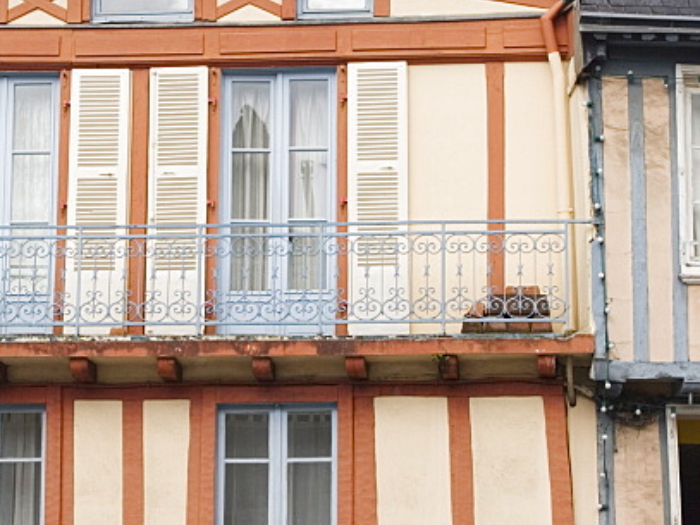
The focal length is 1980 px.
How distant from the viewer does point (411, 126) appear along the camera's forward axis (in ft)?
41.8

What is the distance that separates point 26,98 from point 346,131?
214 cm

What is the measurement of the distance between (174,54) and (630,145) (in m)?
2.98

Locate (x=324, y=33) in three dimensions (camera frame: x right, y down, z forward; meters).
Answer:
(-0.17, -1.48, 12.81)

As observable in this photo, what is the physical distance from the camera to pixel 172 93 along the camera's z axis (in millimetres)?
12808

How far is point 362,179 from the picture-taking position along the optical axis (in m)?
12.6

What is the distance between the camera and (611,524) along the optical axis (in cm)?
1223

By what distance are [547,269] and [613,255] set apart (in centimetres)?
41

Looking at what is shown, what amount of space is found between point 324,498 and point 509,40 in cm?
315

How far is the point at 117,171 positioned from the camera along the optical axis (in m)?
12.7

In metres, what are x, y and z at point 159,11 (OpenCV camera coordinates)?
(-1.26, -1.65, 12.97)

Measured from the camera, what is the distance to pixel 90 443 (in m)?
12.5

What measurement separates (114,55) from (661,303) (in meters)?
3.84

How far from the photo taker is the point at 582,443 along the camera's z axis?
40.6 ft

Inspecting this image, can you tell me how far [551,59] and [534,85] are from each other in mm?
203

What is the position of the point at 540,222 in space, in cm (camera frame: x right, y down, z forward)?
(117, -24, 1221)

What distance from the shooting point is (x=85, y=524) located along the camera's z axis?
12423 mm

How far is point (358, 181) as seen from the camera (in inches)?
497
